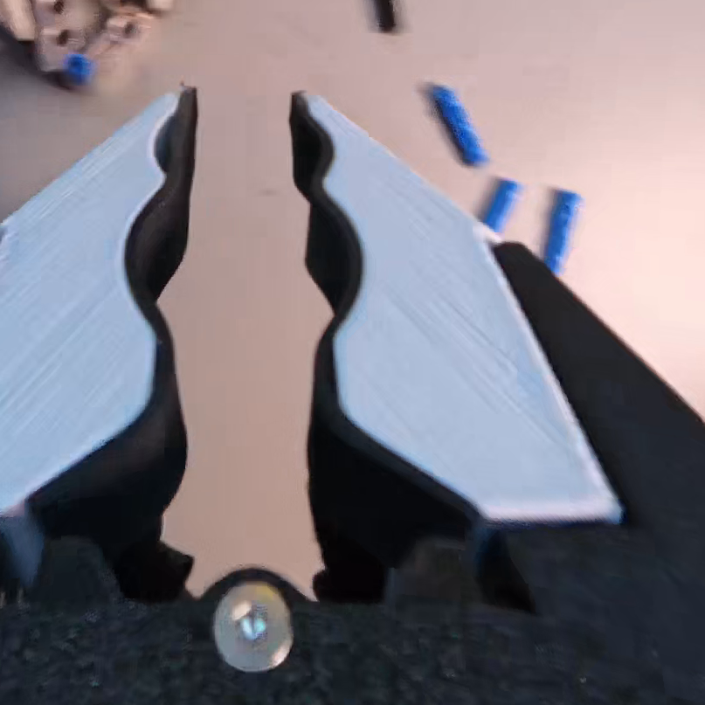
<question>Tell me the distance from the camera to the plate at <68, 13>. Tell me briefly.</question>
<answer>The plate at <68, 13> sits about 153 millimetres away.</answer>
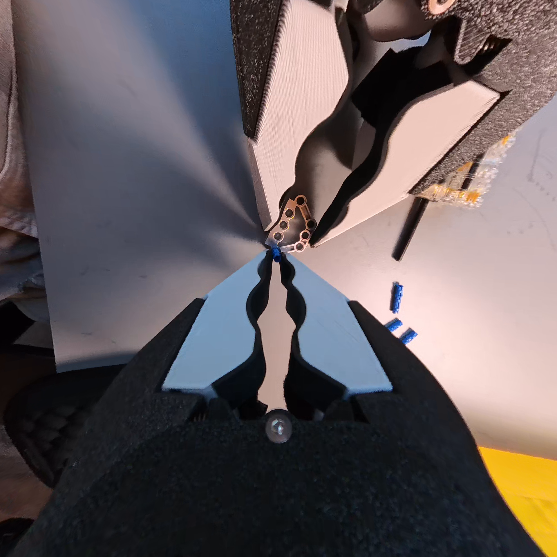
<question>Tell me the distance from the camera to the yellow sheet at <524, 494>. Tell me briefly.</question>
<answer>The yellow sheet at <524, 494> sits about 209 millimetres away.</answer>
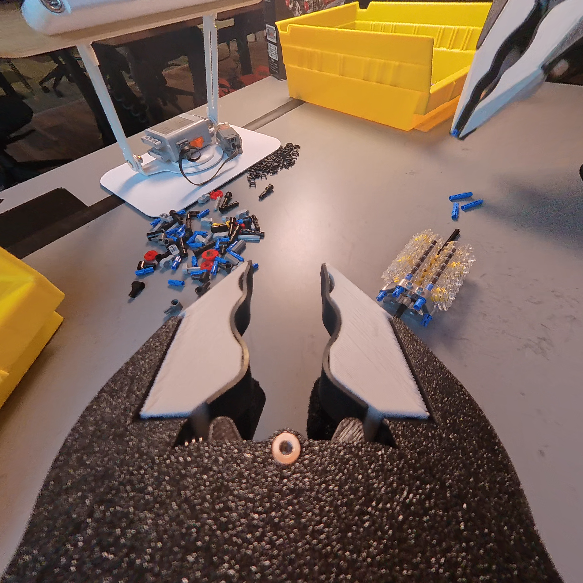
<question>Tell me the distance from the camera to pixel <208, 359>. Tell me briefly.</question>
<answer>Pixel <208, 359> sits about 77 millimetres away.</answer>
